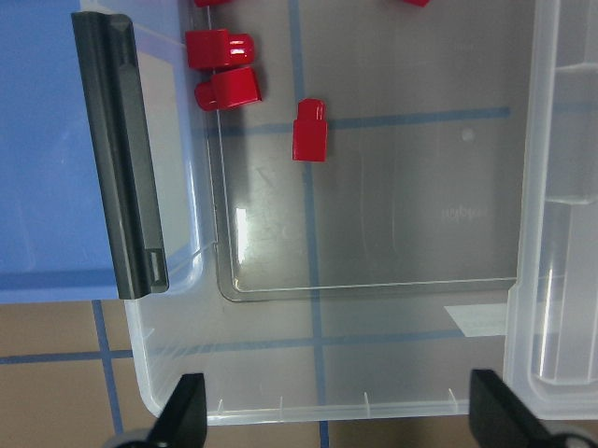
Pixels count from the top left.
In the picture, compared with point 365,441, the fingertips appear higher.
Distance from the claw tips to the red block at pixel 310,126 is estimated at 276 mm.
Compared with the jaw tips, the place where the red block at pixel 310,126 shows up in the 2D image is higher.
